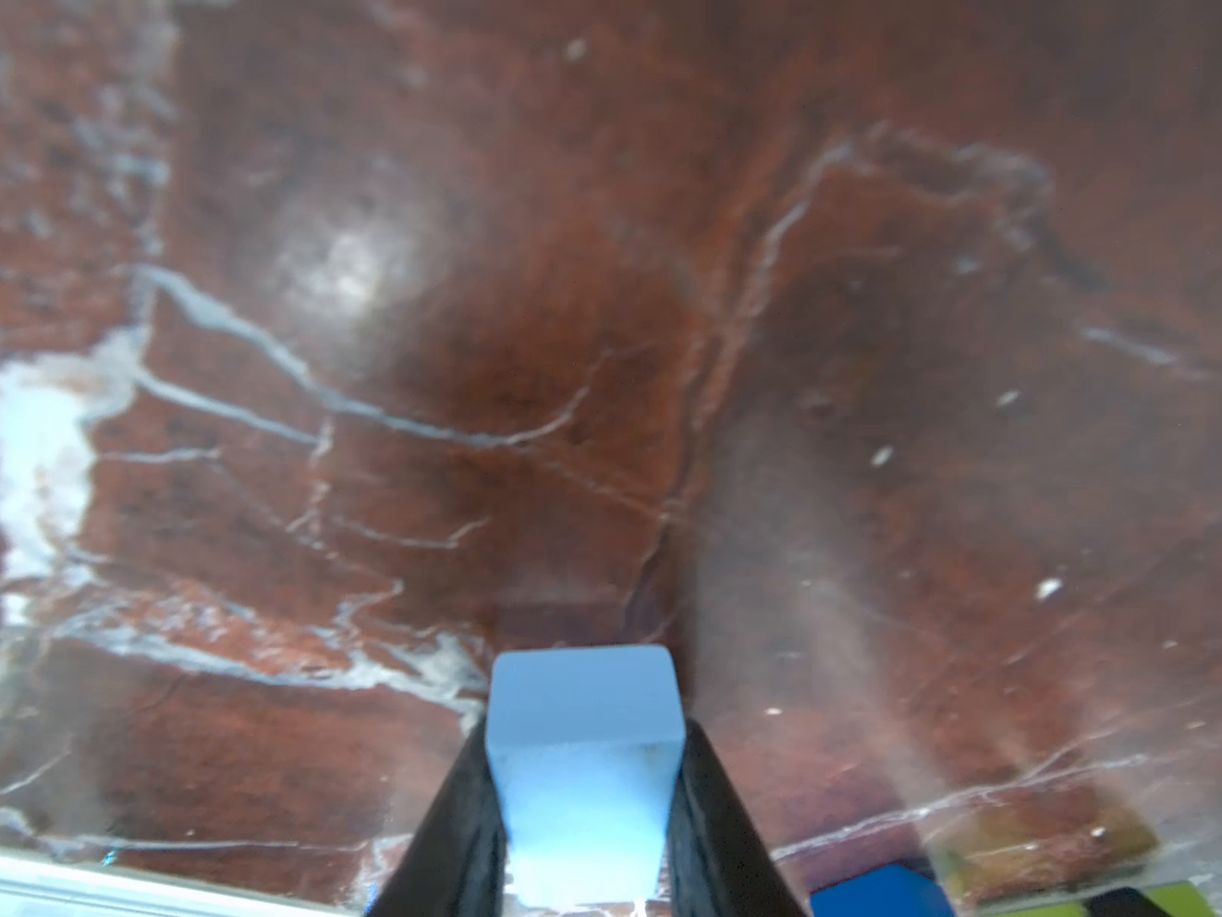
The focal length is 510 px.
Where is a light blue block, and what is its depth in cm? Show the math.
Position in the image: (584, 720)
Edges: (494, 783), (677, 771)
Size in the image = sqrt((677 - 494)^2 + (783 - 771)^2) = 183 px
Actual size ≈ 2.8 cm
Distance = focal length * actual size / size in the image = 510 * 2.8 / 183 = 7.8 cm
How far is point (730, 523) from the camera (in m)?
0.072
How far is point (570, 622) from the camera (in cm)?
8.2
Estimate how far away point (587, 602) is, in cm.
8.0
